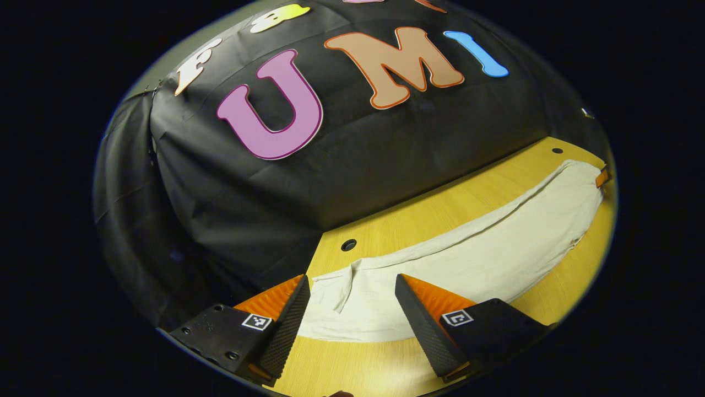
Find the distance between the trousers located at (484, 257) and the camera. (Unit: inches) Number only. 9.0
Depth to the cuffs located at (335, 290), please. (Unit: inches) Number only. 14.1
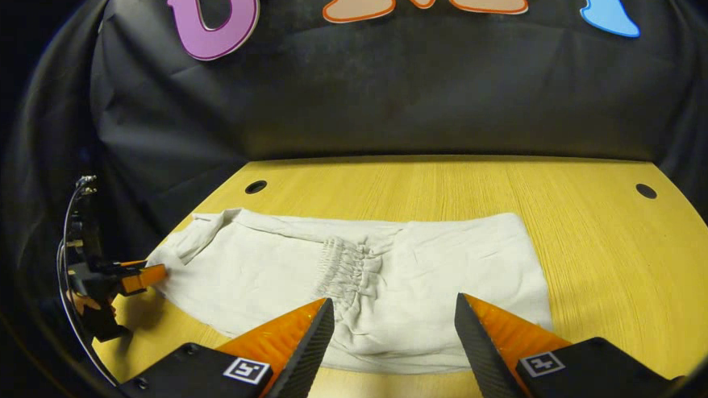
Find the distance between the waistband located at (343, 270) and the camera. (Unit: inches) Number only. 10.4
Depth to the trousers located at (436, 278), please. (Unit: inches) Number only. 10.3
